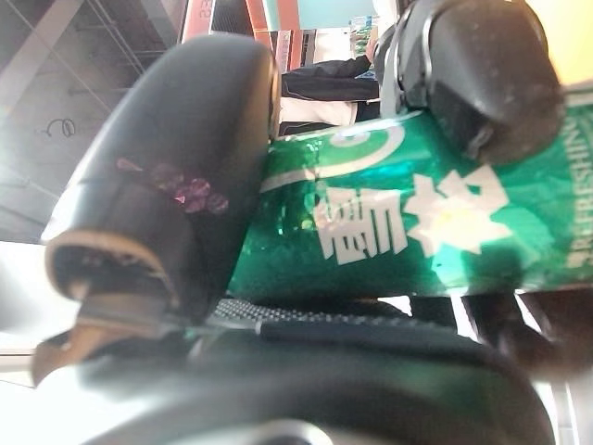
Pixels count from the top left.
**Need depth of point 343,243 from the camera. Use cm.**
6.9cm, roughly.

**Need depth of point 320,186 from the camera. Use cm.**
6.9cm, roughly.

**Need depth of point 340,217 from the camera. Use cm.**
6.9cm, roughly.

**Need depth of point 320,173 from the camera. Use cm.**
7.0cm, roughly.

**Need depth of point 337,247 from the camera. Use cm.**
6.9cm, roughly.

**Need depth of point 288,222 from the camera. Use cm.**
6.8cm, roughly.

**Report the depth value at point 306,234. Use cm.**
It's roughly 6.8cm from the lens.

